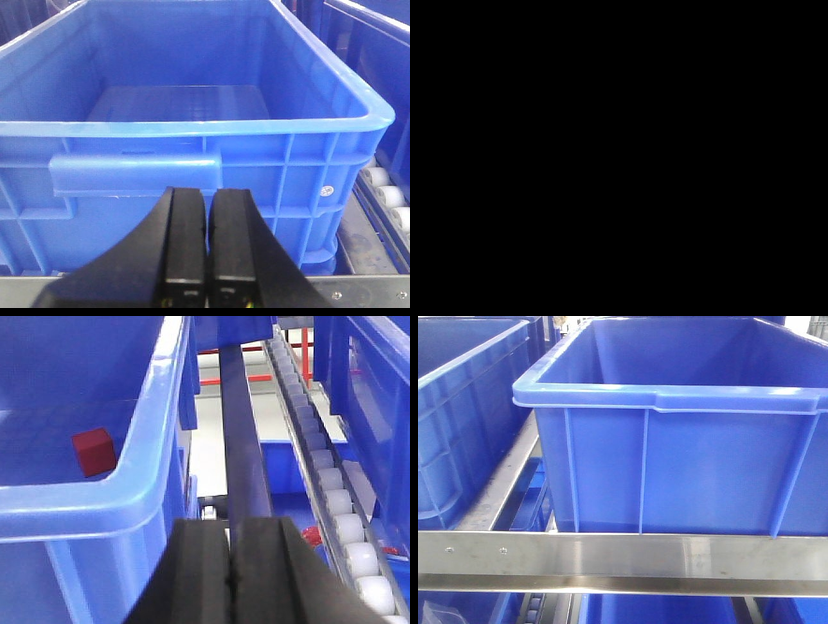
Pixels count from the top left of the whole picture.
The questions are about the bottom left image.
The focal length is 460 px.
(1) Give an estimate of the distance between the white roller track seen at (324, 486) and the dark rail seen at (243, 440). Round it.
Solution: Around 4 in, point to point.
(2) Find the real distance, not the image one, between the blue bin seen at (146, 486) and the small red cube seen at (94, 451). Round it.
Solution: That's roughly 13 in.
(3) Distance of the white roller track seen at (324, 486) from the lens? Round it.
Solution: It's roughly 18 in from the lens.
